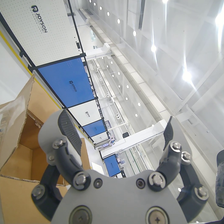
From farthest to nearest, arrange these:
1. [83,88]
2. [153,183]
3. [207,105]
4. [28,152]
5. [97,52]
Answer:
[97,52]
[207,105]
[83,88]
[28,152]
[153,183]

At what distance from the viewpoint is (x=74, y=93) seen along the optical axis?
10.003ft

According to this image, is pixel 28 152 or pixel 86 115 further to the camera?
pixel 86 115

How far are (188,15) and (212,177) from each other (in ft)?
21.505

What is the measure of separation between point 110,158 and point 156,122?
3654mm

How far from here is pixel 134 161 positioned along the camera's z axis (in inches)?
290.12

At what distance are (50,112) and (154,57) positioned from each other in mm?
6349

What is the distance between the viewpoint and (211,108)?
3407mm

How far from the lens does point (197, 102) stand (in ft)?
12.547

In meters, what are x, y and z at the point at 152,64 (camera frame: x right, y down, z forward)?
(2.364, -2.780, 5.769)

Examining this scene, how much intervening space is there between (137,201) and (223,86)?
465.9 cm

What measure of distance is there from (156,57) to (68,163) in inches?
255.64

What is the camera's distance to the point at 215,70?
2921 millimetres

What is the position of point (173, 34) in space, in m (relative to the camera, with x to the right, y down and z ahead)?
(2.593, -3.333, 3.970)

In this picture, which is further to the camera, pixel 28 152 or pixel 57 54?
pixel 57 54

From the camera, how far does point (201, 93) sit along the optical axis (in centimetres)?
360.6

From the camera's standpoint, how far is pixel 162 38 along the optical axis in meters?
4.491

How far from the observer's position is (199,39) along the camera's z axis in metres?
3.099

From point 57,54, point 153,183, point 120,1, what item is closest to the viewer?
point 153,183

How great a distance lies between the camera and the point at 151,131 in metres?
5.722

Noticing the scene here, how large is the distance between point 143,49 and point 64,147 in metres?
7.259

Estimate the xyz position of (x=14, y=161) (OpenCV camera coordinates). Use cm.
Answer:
(-40.0, 20.3, 41.2)

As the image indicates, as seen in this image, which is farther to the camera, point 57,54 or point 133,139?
point 133,139
